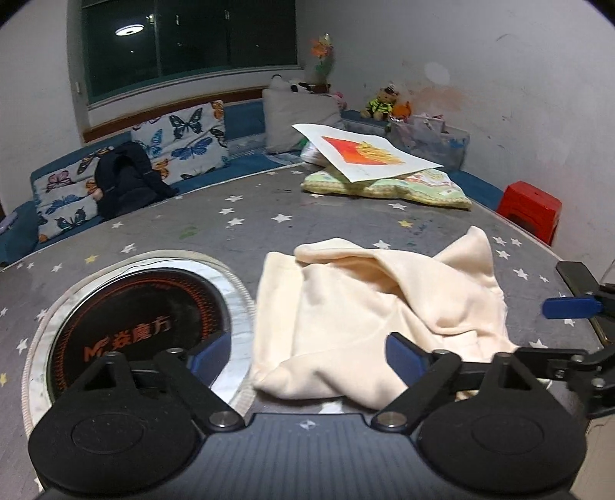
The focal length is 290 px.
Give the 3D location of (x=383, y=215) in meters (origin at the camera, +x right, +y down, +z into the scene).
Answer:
(0.116, -0.076, 0.419)

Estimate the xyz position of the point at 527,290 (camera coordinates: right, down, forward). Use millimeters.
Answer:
(273, 31, 275)

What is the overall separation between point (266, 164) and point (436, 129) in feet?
3.228

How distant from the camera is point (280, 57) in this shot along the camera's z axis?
2227mm

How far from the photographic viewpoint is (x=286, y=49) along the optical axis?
7.228 feet

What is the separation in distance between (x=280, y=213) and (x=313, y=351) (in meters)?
0.274

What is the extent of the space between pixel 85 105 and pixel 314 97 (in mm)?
1799

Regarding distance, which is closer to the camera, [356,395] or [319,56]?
[356,395]

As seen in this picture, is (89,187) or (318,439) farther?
(89,187)

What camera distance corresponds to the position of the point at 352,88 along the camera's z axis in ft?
6.344

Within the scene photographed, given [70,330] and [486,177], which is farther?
[486,177]

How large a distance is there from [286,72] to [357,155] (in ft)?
7.723

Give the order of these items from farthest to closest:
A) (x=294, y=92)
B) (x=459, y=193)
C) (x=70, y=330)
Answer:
(x=294, y=92) > (x=459, y=193) > (x=70, y=330)

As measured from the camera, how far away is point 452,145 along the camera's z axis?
4.233 ft

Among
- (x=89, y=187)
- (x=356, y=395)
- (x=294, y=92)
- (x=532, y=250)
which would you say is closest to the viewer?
(x=356, y=395)

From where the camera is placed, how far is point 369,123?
5.545ft

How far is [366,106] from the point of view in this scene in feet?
6.246

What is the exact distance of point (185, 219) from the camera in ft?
1.414

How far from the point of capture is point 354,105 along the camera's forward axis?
1.997m

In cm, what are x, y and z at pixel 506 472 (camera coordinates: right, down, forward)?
(3.9, 4.1, 3.4)

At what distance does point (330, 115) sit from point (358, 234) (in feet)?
5.719

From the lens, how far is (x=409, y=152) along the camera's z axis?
1.445 metres

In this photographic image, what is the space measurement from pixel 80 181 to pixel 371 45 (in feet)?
6.900
